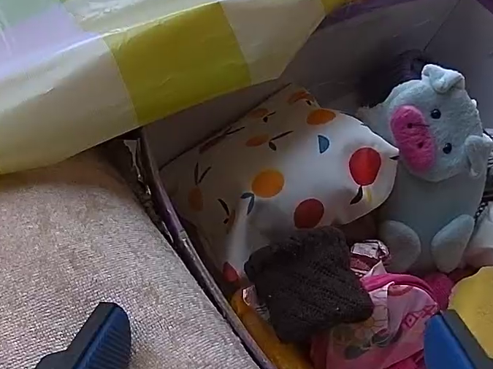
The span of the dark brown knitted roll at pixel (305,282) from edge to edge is 4.2 centimetres.
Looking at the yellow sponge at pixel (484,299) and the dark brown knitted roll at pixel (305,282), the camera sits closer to the dark brown knitted roll.
